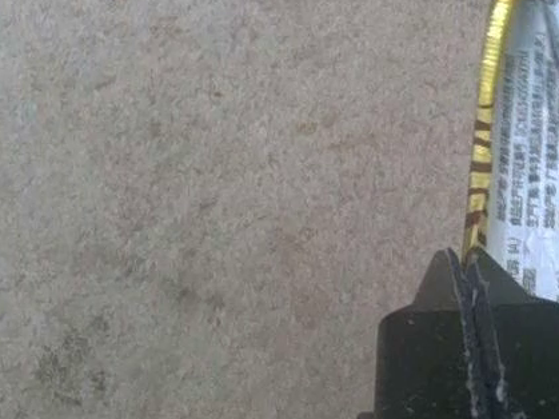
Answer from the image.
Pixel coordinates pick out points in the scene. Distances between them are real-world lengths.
Prompt: how far between the spot at x=295, y=316 and the spot at x=79, y=164
Roughly is fine.
Response: Approx. 10cm

Prompt: What's the 3D distance the spot at x=530, y=396 to the spot at x=423, y=43? Roughly is fine.
Response: Approx. 21cm

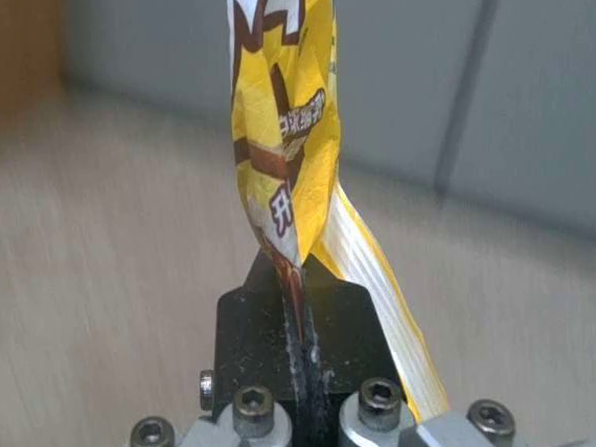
Prompt: how far between the spot at x=164, y=44 and the spot at x=2, y=43
Roughly is fine.
Response: Approx. 19cm

Prompt: What's the 3D distance the spot at x=270, y=418 to the spot at x=404, y=52? Roughly is fine.
Response: Approx. 58cm

